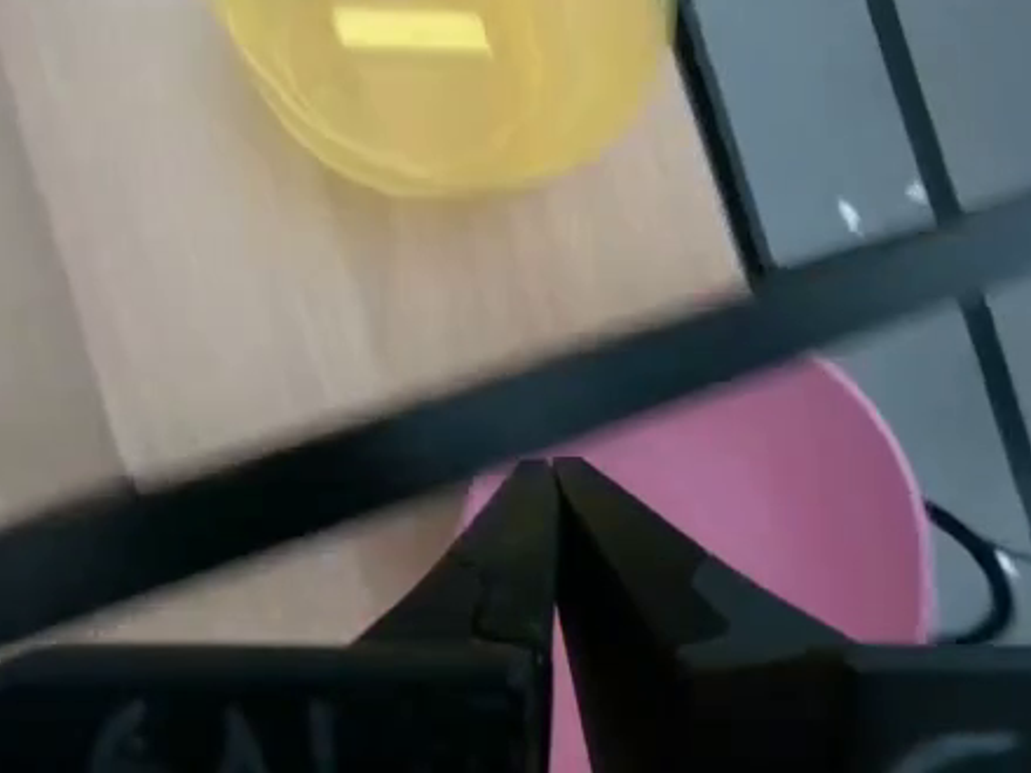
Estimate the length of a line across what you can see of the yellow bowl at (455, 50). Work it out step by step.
Physical size ≈ 12.7 cm
Edges: (247, 64), (657, 64)
Apparent size = 657 − 247 = 410 px
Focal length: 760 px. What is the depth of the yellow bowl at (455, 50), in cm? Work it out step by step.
Distance = focal length × physical size / apparent size = 760 × 12.7 / 410 = 23.5 cm
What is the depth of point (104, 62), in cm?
20.0
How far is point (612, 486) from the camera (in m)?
0.094
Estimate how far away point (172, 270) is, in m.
0.200
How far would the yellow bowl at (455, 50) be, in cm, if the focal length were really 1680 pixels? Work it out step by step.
Distance = focal length × physical size / apparent size = 1680 × 12.7 / 410 = 52.0 cm
